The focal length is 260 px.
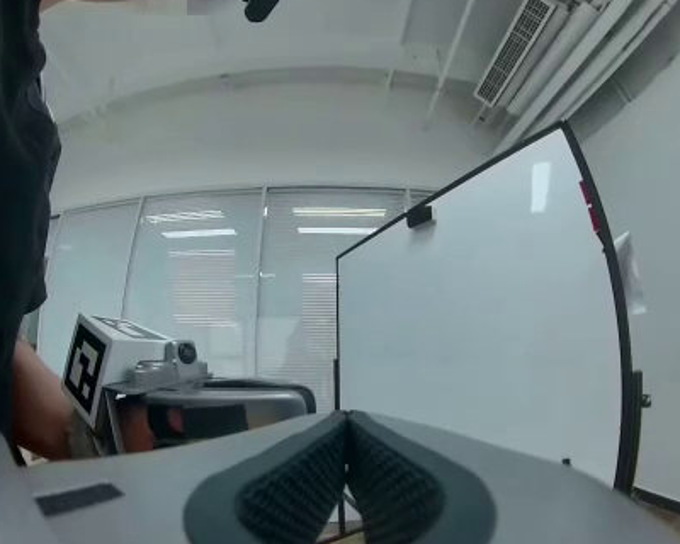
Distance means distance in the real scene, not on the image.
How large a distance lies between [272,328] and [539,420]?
60.52 inches

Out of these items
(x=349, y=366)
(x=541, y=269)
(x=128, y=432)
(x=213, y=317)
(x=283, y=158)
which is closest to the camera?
(x=128, y=432)

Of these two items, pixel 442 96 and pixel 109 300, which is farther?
pixel 442 96

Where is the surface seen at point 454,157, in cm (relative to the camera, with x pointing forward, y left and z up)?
(208.4, -101.2, 103.2)

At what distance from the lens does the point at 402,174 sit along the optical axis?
2.008 metres

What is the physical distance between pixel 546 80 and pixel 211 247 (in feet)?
8.727

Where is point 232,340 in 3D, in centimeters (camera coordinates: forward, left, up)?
(164.5, 74.0, -46.4)

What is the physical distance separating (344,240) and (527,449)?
1.610 meters

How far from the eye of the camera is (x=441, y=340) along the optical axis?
0.755m

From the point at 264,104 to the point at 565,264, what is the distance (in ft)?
8.402

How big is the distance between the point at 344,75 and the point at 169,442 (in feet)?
9.254

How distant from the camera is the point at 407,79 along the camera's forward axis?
2125mm

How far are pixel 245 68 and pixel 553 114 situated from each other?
2472mm

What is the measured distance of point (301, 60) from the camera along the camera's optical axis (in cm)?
182.7

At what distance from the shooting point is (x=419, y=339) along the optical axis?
0.840 meters

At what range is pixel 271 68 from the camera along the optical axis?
1.903 metres

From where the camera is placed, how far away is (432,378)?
2.497ft

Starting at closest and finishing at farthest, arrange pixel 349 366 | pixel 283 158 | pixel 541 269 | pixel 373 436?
1. pixel 373 436
2. pixel 541 269
3. pixel 349 366
4. pixel 283 158

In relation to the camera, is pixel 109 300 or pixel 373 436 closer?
pixel 373 436

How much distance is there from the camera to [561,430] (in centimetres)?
39.4

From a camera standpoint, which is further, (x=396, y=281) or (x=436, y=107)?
(x=436, y=107)

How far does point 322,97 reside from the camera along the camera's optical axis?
2.165 m

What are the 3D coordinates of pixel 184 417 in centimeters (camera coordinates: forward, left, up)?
(13.0, 9.6, -8.8)
